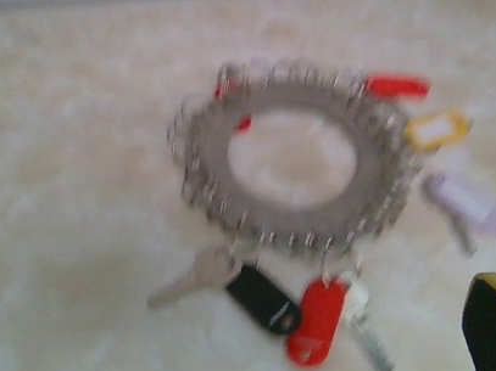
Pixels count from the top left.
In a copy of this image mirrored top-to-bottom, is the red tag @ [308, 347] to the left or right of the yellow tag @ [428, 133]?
left
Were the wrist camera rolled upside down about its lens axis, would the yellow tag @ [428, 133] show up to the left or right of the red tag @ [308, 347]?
left
